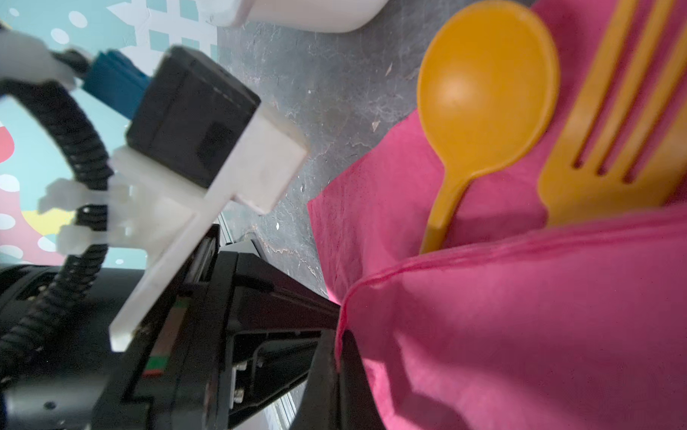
### What's the z-distance of the spoon at x=488, y=77 from the camera?
1: 0.034 m 2: 0.072 m
2

### How far into the scene is the point at x=200, y=340, counting from the camera?
1: 0.191 m 2: 0.129 m 3: 0.087 m 4: 0.059 m
3

### As seen in the photo, which lies farther from the camera: the point at x=325, y=167 or the point at x=562, y=159?
1: the point at x=562, y=159 2: the point at x=325, y=167
2

### Estimate the distance between the camera and the point at x=221, y=298.
1: 0.103 m 2: 0.051 m
1

### The point at x=491, y=133 is how far from the camera?
1: 0.148 m 2: 0.075 m 3: 0.291 m 4: 0.038 m
2

### Please report the distance between the lens and the point at x=177, y=385.
1: 0.009 m 2: 0.037 m 3: 0.075 m 4: 0.018 m
3

